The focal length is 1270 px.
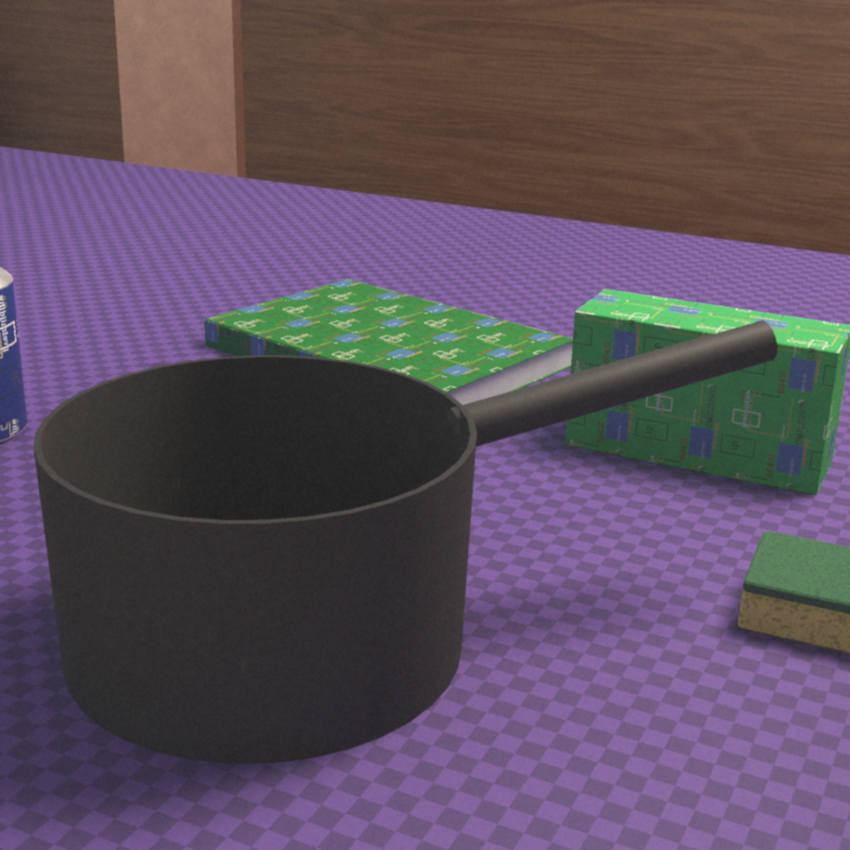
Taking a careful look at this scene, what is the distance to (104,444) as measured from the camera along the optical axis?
635 millimetres

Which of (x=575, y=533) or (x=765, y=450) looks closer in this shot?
(x=575, y=533)

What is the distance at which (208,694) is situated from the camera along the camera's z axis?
523 millimetres

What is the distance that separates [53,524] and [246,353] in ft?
1.582

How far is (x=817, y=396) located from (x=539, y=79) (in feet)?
8.764

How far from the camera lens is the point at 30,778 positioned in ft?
1.719

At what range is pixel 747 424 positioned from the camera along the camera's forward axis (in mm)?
803

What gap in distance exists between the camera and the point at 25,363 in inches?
39.06

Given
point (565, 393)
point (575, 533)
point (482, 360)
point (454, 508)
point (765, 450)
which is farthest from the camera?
point (482, 360)

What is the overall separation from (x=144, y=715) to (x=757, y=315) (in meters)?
0.487

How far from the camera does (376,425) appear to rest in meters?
0.670

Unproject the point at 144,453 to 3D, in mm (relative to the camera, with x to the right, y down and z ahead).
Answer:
(-146, 15, 659)

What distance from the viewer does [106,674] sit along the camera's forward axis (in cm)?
54.1

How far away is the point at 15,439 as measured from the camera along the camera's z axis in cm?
85.3

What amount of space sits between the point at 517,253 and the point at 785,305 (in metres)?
0.296

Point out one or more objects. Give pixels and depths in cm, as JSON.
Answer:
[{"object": "box", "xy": [722, 413], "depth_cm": 80.8}, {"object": "book", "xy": [396, 338], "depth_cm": 99.9}]

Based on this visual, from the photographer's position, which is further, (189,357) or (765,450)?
(189,357)

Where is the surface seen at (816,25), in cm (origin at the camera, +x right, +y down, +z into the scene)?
(91.5, -93.5, 295.9)
